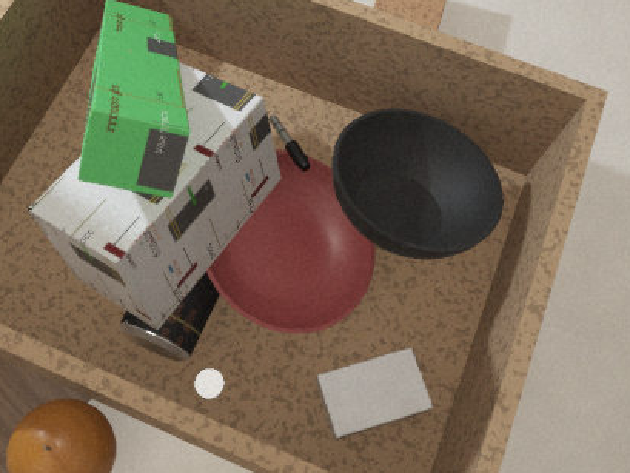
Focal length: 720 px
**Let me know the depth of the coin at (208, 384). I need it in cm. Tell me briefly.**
Measured from the camera, the coin at (208, 384) is 50.7 cm away.

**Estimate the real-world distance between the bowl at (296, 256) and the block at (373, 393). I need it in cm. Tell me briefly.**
Going straight from the bowl at (296, 256) to the block at (373, 393) covers 10.7 cm.

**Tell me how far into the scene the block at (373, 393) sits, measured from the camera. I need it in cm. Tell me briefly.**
Seen from the camera, the block at (373, 393) lies at a depth of 49.3 cm.

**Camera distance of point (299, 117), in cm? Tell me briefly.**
Along the camera's viewing axis, point (299, 117) is 58.8 cm out.

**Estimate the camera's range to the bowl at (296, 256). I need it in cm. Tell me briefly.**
The camera is separated from the bowl at (296, 256) by 51.3 cm.

